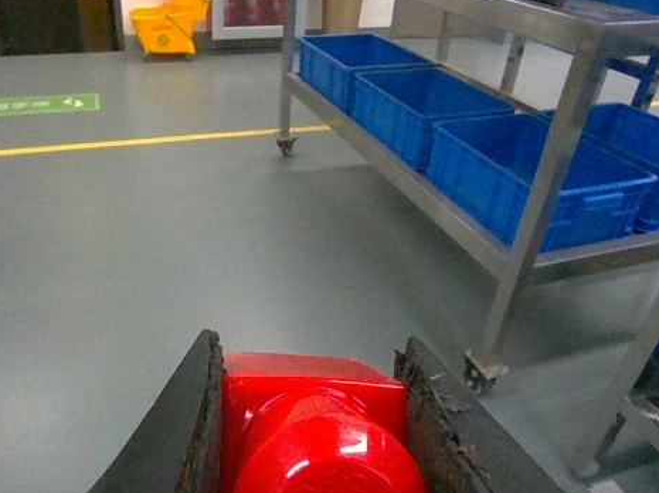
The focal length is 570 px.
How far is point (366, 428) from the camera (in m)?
0.07
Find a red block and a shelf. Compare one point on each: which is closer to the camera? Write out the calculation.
Red block: at (316, 454), depth ≈ 6.9 cm
Shelf: at (455, 0), depth ≈ 130.6 cm
Comparison: 6.9 < 130.6
Answer: red block
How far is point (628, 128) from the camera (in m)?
1.64
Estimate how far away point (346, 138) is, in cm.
194.8
